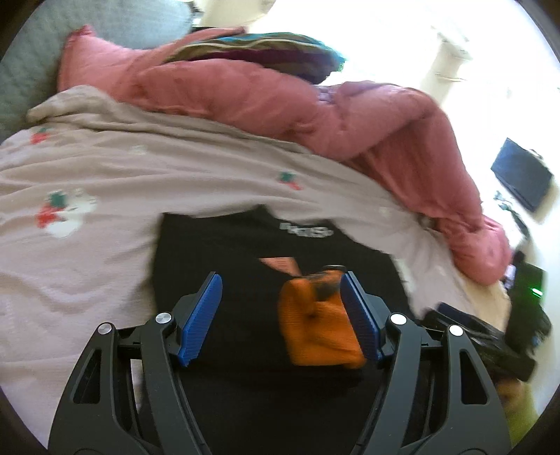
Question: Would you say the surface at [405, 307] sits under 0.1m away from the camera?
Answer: No

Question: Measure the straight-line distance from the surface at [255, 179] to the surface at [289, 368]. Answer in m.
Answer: 0.314

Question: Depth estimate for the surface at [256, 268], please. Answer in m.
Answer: 0.235

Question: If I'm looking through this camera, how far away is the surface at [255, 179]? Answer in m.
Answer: 0.388

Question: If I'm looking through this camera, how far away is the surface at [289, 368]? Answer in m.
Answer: 0.160

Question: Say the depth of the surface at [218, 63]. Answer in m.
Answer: 0.391

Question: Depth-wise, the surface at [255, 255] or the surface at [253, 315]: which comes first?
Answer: surface at [253, 315]

